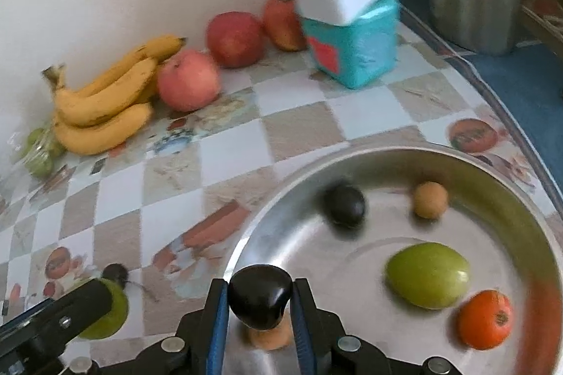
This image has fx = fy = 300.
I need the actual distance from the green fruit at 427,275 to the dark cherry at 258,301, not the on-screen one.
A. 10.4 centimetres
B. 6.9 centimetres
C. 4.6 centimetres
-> A. 10.4 centimetres
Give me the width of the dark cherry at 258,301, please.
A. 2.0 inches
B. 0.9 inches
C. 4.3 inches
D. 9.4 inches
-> B. 0.9 inches
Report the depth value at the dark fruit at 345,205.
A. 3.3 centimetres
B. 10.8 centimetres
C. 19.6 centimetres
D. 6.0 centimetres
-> C. 19.6 centimetres
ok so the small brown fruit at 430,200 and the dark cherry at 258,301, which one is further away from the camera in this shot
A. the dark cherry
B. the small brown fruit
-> B. the small brown fruit
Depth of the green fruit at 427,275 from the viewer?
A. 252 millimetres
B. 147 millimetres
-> B. 147 millimetres
